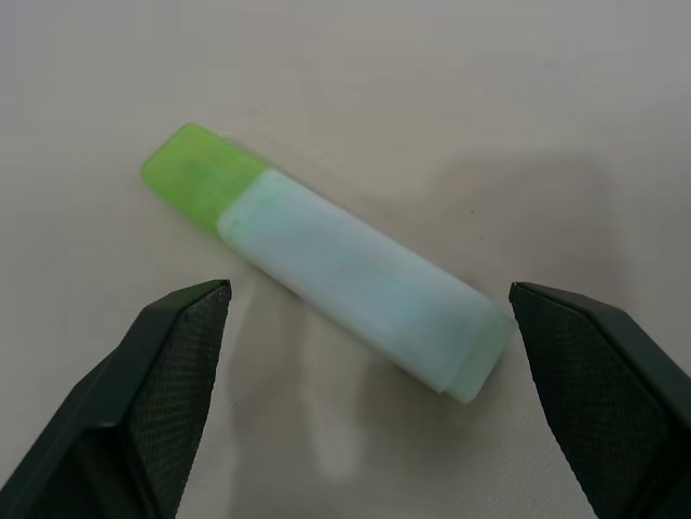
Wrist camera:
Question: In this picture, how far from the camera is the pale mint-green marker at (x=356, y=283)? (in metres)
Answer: 0.102 metres.

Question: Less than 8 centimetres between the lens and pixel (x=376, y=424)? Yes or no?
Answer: No.

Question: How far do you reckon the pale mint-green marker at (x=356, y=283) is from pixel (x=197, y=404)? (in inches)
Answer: 1.7 inches.

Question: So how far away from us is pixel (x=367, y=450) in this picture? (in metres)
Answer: 0.098 metres.

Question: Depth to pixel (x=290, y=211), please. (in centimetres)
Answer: 11.2 centimetres.

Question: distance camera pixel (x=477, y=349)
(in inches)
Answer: 3.7 inches.

